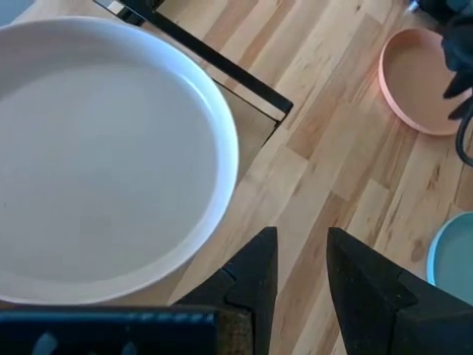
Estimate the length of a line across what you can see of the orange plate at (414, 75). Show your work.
Real size ≈ 18.2 cm
Edges: (396, 33), (446, 134)
Apparent size = √((446 - 396)² + (134 - 33)²) = 113 px
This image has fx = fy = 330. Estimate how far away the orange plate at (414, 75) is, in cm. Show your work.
Depth = focal length · real size / apparent size = 330 · 18.2 / 113 = 53.2 cm
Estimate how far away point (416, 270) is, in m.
0.451
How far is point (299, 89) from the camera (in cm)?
46.5
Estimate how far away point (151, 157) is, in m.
0.236
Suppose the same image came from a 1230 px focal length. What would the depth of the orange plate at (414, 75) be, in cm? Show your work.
Depth = focal length · real size / apparent size = 1230 · 18.2 / 113 = 198.1 cm
